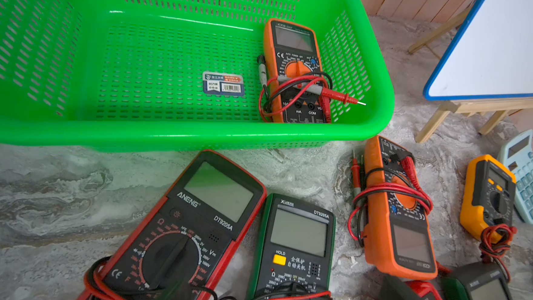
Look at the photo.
To place a caption next to the red-cased meter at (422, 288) outside the gap between the red-cased meter and the gripper, should it sit to the right or left of the red-cased meter?
Answer: Right.
Suppose a tracker confused the two and placed the orange-cased black-faced multimeter at (489, 187) at the orange multimeter at (291, 49)'s location. In the image, is its error toward the left or right?
Answer: Left.
Suppose the frame were flipped horizontally; would the red-cased meter then be rightward of the red-framed multimeter at (184, 242)?
Answer: No.
Treated as a south-up map, would the red-framed multimeter at (184, 242) lie to the north of the orange-cased black-faced multimeter at (489, 187)?
Answer: Yes.
